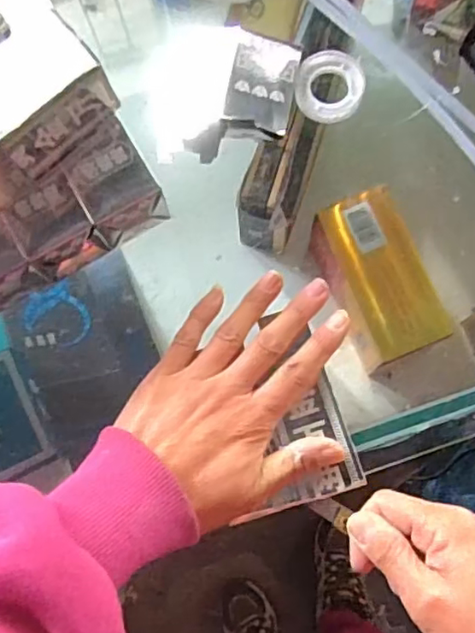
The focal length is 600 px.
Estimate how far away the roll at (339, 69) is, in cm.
37.7
